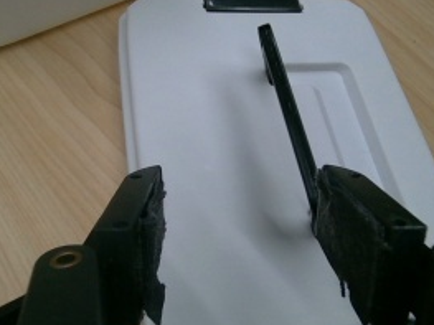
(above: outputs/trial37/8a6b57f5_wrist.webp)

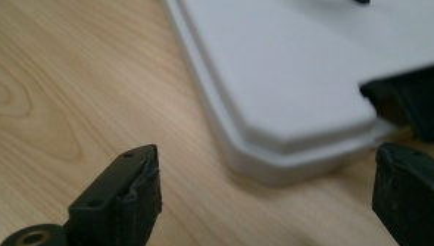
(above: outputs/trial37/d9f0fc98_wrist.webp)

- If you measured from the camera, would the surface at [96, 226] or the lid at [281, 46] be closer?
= surface at [96, 226]
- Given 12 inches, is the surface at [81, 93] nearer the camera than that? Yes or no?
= Yes.
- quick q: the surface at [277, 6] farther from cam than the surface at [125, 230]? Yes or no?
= Yes.
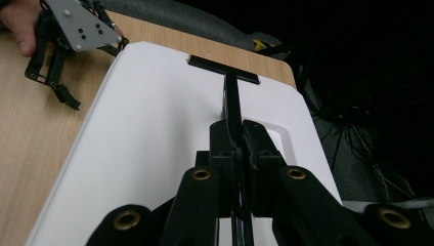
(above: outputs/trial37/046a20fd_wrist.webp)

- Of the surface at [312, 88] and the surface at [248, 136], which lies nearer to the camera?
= surface at [248, 136]
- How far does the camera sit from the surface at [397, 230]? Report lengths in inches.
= 2.0
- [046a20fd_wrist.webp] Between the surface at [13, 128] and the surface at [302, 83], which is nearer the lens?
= surface at [13, 128]
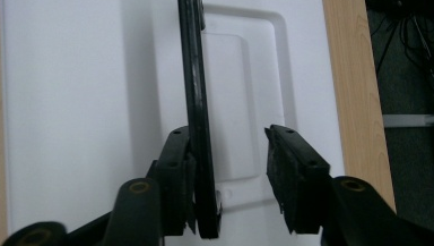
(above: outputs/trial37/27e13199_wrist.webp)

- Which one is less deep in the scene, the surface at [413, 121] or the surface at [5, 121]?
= surface at [5, 121]
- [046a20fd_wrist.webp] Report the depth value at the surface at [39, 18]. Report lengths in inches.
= 10.7
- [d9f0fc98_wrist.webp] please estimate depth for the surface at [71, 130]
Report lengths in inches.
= 5.9
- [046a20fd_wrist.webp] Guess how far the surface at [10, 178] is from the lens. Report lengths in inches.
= 10.8
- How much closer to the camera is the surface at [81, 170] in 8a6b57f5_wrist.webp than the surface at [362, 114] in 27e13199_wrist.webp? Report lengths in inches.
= 6.4
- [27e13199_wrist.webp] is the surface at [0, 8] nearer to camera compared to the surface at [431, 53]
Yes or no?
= Yes.
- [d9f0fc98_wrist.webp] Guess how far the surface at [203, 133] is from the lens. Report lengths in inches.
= 5.9
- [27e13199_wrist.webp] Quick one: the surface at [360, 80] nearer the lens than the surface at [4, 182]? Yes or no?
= No.
